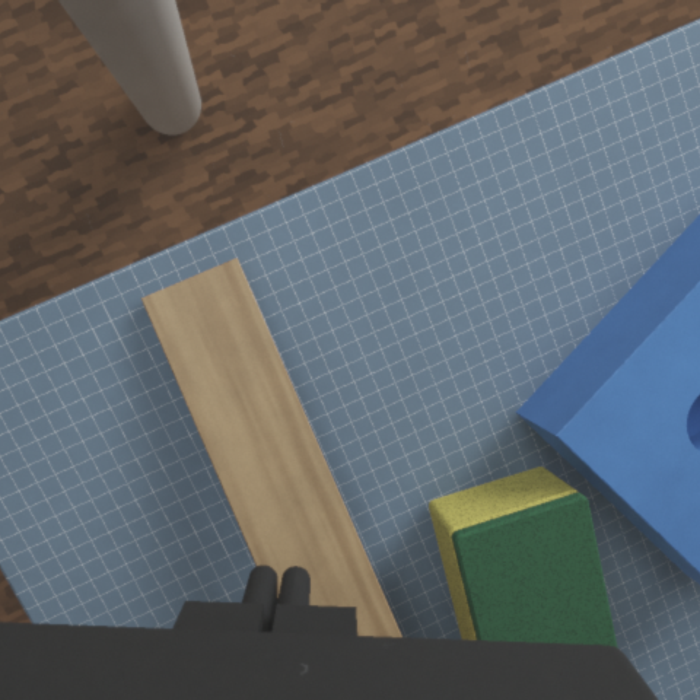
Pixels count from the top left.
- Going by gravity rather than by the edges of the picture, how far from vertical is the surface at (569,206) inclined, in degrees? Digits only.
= 90
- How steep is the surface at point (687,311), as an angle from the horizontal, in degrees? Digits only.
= 1
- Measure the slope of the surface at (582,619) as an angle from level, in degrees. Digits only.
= 0
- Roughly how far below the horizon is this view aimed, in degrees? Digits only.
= 77
